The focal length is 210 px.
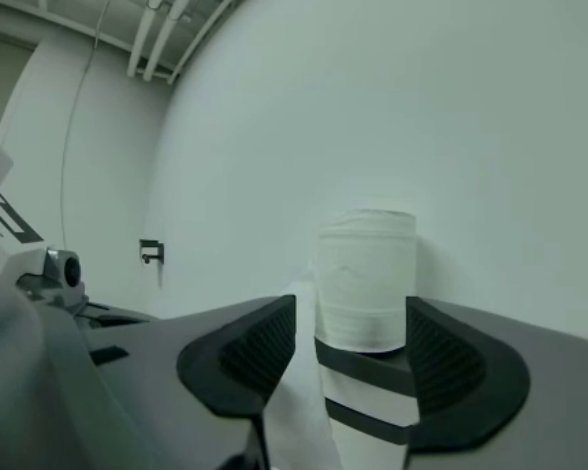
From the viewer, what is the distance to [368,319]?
13.6 centimetres

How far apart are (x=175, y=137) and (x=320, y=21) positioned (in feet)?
3.437

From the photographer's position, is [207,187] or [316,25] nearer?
[316,25]

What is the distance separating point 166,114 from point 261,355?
2331 millimetres

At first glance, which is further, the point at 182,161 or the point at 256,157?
the point at 182,161

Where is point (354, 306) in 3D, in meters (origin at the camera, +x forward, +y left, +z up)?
(0.140, -0.040, -0.051)

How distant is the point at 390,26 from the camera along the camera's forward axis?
0.178 metres

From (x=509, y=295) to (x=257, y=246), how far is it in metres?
0.348

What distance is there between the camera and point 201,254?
56.4 centimetres

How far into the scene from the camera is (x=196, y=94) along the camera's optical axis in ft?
2.889

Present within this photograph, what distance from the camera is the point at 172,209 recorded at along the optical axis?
33.66 inches

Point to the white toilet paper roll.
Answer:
[368,273]

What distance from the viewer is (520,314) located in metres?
0.107

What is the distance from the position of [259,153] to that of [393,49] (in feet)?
0.947

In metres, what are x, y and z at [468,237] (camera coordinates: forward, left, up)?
(0.141, -0.150, -0.008)

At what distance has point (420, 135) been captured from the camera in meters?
0.167

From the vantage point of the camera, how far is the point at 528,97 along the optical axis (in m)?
0.081

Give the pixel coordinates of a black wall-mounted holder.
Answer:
(368, 361)

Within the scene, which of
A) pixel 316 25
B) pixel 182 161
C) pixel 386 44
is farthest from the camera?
pixel 182 161
